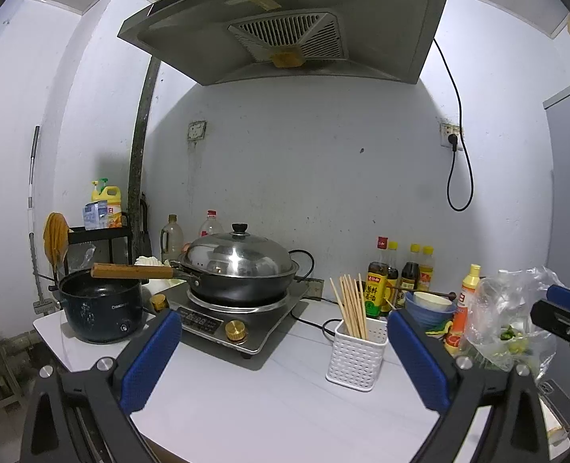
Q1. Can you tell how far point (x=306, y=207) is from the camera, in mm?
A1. 863 millimeters.

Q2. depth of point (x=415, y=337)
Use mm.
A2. 81 millimeters.

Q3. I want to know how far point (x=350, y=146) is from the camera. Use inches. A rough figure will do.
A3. 31 inches.

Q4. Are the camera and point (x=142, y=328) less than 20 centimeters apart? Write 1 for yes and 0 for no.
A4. 0

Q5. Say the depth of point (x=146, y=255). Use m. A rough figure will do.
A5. 1.05 meters.

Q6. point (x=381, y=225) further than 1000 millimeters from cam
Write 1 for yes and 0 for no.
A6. 0

